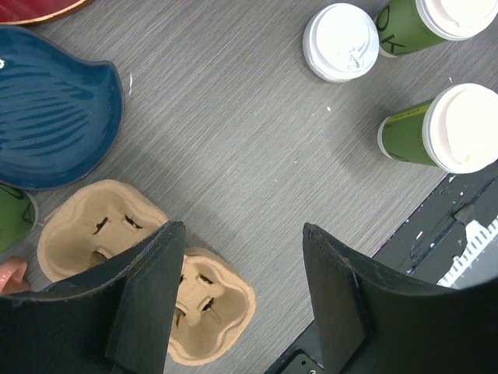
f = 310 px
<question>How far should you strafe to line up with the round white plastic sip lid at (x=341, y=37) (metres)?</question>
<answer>0.112 m right</answer>
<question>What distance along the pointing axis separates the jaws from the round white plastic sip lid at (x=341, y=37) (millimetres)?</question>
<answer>279 mm</answer>
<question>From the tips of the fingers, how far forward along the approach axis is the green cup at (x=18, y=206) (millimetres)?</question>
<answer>93 mm</answer>
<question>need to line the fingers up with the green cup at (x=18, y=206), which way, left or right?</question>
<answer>Left</answer>
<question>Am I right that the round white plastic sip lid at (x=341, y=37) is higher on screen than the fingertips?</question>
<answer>Yes</answer>
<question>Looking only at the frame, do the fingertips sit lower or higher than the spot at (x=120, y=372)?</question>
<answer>Higher</answer>
